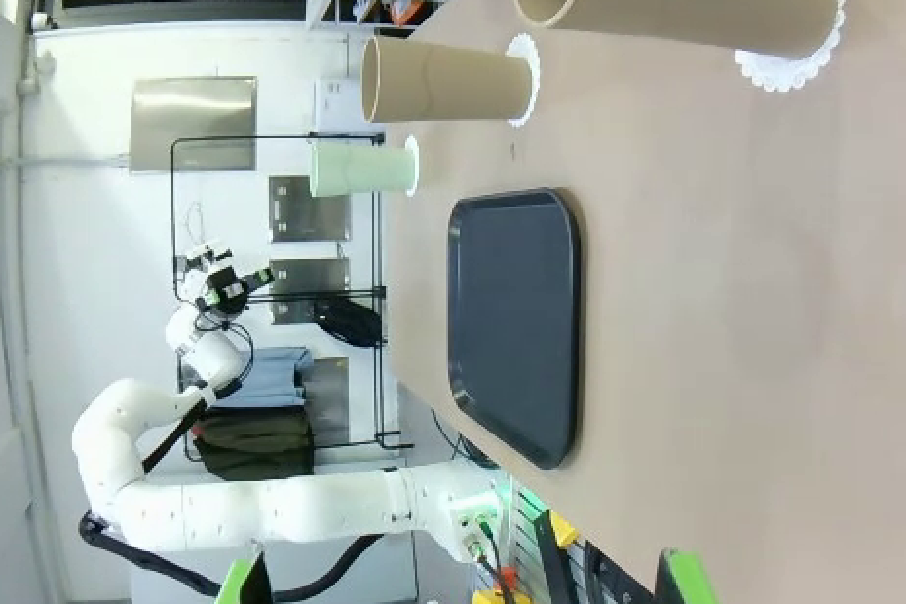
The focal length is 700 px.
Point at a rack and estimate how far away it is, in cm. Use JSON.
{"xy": [388, 439], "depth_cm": 483.4}
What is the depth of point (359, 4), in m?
3.229
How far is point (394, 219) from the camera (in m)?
1.195
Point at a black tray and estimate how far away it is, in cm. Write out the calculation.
Position in the image: (513, 287)
Edge pixels: (514, 193), (514, 447)
Size in pixels = 447 - 193 = 254 px
Actual size ~ 26.6 cm
Distance = focal length * actual size / size in pixels = 700 * 26.6 / 254 = 73.3 cm
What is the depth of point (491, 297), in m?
0.789
